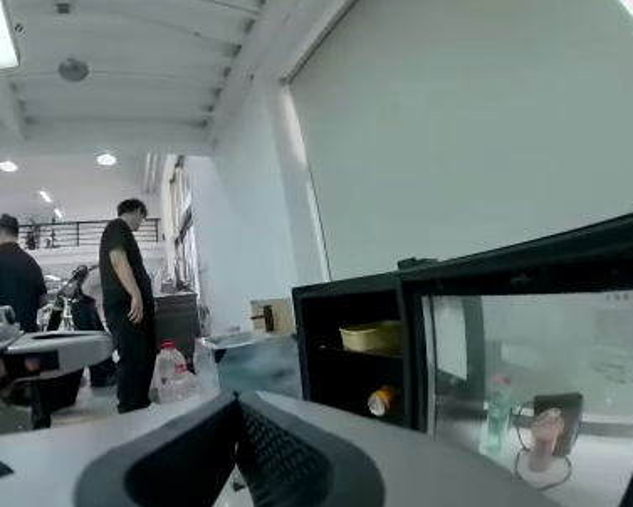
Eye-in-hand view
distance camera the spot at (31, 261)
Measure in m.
Maybe 0.89 m.
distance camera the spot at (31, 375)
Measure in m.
Maybe 0.11 m.
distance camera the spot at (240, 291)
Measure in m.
Maybe 2.05 m.
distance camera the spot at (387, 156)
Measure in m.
Maybe 1.20 m.
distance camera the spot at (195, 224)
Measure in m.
Maybe 3.08 m.
